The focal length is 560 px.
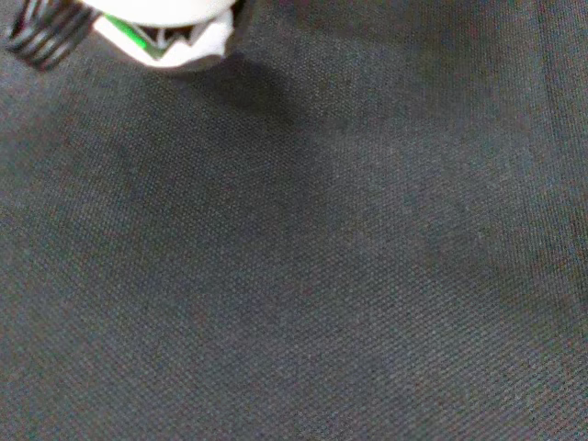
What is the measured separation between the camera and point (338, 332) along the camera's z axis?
0.103m

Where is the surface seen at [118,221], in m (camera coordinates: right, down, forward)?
(-0.035, 0.000, 0.110)

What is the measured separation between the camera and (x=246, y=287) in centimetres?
10.5

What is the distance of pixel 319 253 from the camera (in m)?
0.110

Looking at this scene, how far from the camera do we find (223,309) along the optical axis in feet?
0.338

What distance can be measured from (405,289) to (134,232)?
53 mm

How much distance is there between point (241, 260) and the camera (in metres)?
0.108

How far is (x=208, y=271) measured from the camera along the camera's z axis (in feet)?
0.348

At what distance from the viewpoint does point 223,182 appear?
116 mm

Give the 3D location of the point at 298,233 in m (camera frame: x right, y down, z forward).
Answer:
(0.000, 0.002, 0.112)

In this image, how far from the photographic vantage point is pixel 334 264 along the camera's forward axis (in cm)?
10.9

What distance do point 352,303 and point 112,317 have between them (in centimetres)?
4.4

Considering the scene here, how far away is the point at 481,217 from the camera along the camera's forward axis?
0.117m

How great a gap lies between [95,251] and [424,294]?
6.3cm

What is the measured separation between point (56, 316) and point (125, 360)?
15 millimetres

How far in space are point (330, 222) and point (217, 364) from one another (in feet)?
0.117

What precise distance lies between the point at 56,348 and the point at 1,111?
5.4cm

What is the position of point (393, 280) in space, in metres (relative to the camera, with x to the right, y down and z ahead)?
(0.019, 0.011, 0.109)
